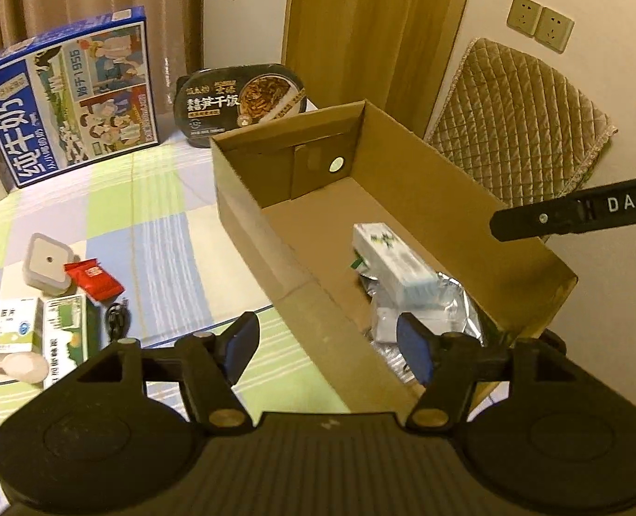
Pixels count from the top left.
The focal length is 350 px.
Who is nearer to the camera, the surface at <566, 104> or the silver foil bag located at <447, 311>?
silver foil bag located at <447, 311>
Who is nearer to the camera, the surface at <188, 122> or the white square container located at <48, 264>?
white square container located at <48, 264>
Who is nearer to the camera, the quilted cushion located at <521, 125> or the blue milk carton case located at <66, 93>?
blue milk carton case
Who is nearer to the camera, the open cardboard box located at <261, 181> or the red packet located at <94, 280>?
red packet
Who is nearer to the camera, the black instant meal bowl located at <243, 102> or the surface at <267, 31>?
black instant meal bowl located at <243, 102>
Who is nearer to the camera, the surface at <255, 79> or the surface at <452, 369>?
surface at <452, 369>
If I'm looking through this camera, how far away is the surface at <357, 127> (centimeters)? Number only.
41.4
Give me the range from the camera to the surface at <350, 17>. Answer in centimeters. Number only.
55.9
